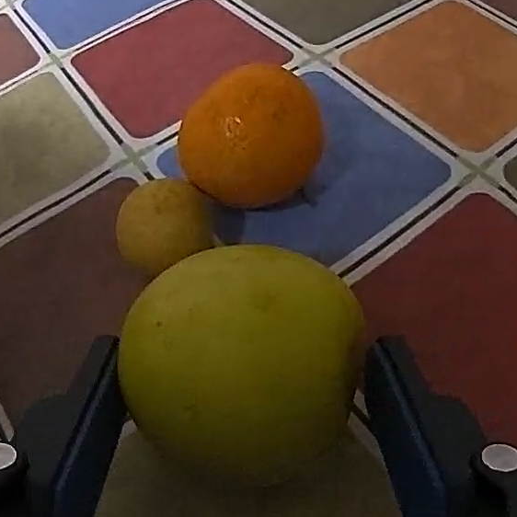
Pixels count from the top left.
**What's the yellow-green pomelo-ish fruit at pixel (241, 349)'s width, in m?**
about 0.044 m

**What's the z-distance of the yellow-green pomelo-ish fruit at pixel (241, 349) from the camera, in m?**
about 0.092 m

